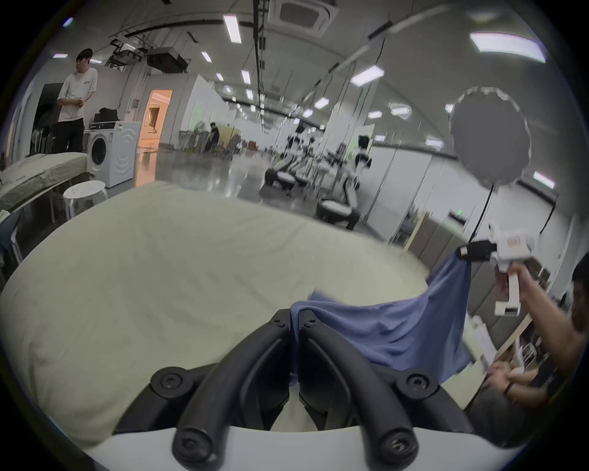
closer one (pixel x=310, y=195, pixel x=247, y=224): Pixel x=247, y=224.
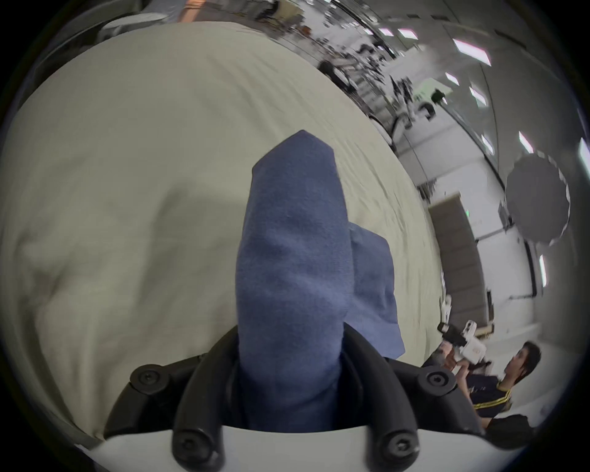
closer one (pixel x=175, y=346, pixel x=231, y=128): Pixel x=175, y=346.
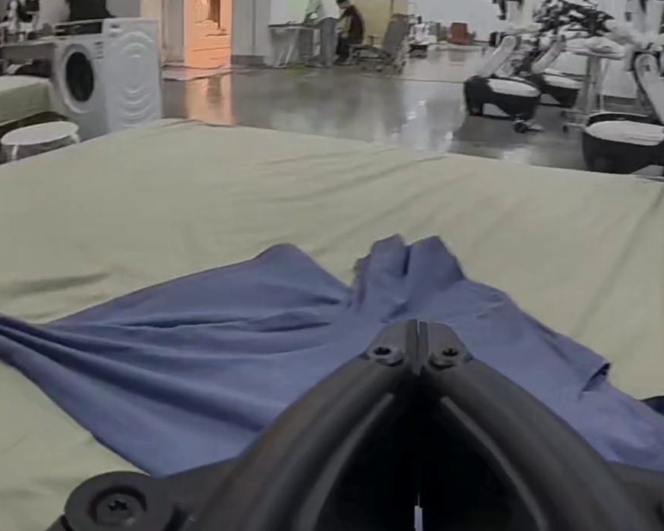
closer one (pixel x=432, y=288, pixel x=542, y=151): Pixel x=432, y=288.
